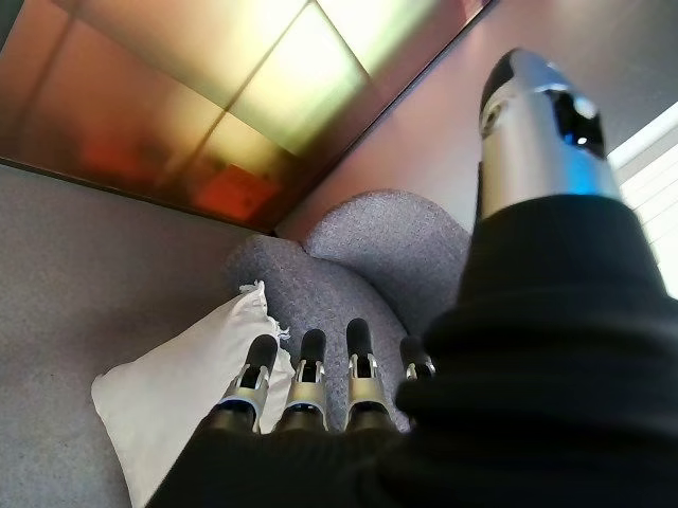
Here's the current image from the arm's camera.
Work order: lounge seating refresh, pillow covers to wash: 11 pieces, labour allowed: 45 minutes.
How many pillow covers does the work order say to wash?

The work order says to wash 11 pieces.

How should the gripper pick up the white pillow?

Pinch a fold of its soft fabric gently, and avoid pulling on the tassels.

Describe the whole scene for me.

A black and metallic robot hand reaches over grey upholstered seating, where a white pillow with small tassels at its corner is lying. Behind the seating is a glossy panel with a grid of lines, glowing yellow-green in places and reddish-orange in others. A bright white area shows at the right edge.

which is nearer, the cushion at pixel <179, 386> or the surface at <134, 22>

The cushion at pixel <179, 386>.

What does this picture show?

It shows a robot hand with dark fingertips above a grey upholstered seat and a white tasselled pillow, with a shiny coloured panel behind.

